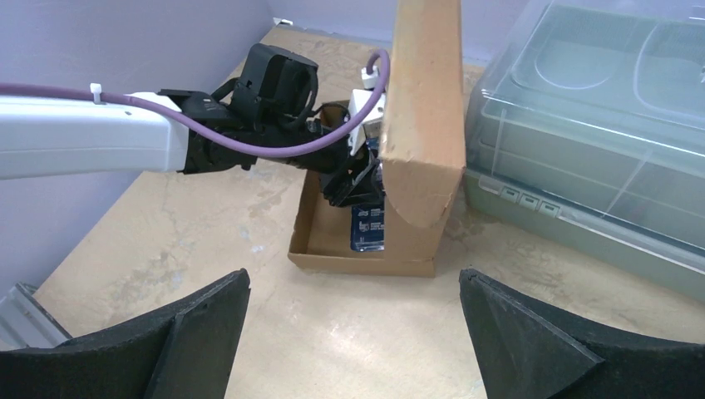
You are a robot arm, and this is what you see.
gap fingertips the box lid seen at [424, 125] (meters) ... 0.147
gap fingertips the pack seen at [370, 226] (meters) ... 0.363
